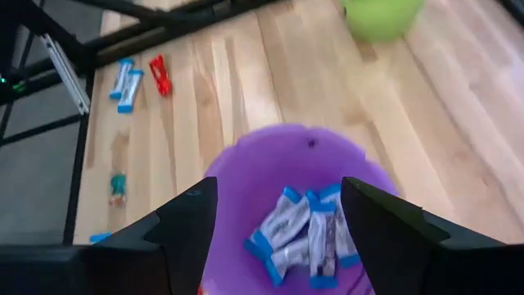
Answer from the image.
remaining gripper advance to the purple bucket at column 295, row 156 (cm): 17.5
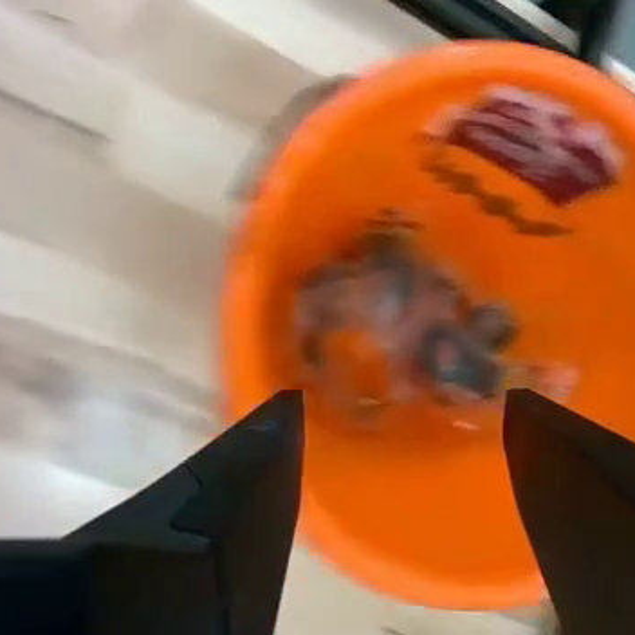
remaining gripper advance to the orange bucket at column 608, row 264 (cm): 12.8
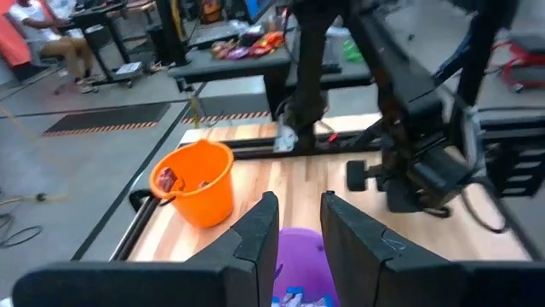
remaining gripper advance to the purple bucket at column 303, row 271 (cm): 24.7
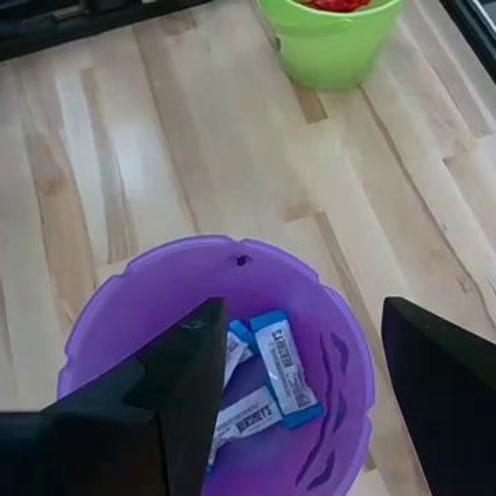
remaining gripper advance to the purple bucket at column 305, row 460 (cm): 14.8
